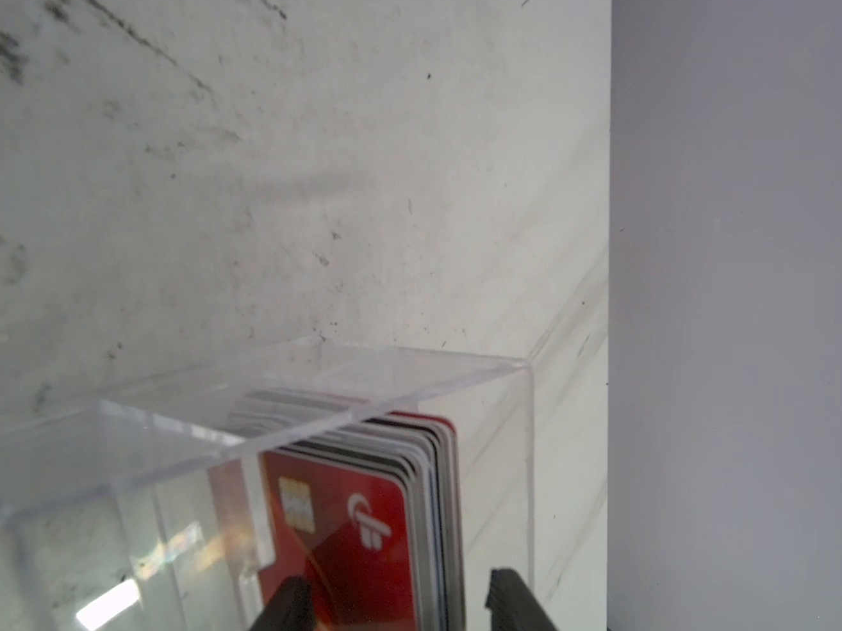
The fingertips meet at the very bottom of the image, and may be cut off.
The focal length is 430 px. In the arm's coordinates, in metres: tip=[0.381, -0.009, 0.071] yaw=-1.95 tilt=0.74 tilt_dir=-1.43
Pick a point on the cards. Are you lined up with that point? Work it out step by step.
Cards: at (361, 540)
Going straight down, the gripper lands at: (399, 598)
Gap right in the picture ≈ -0.007 m
Gap up in the picture ≈ 0.012 m
Picture right, in the arm's axes = (cos(yaw), sin(yaw)) = (cos(-1.95), sin(-1.95)) = (-0.370, -0.929)
Picture up, in the arm's axes = (-sin(yaw), cos(yaw)) = (0.929, -0.370)
Move = gap right × picture right + gap up × picture up = -0.007 × (-0.370, -0.929) + 0.012 × (0.929, -0.370) = (0.014, 0.002) m
New position = tip + move = (0.381, -0.009) + (0.014, 0.002) = (0.395, -0.007) m
Distance to move = √(0.014² + 0.002²) = 0.014 m
Lined up (within 0.02 m)? 0.014 < 0.02, so yes
